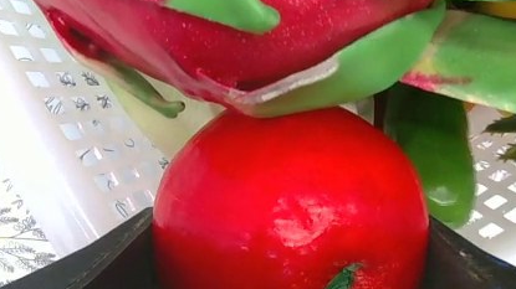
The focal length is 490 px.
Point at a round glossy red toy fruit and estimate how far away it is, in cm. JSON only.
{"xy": [291, 218], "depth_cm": 10.4}
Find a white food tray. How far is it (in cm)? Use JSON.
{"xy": [86, 169], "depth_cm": 15.9}
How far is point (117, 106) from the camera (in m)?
0.196
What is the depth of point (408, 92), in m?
0.165
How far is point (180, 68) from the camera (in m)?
0.101
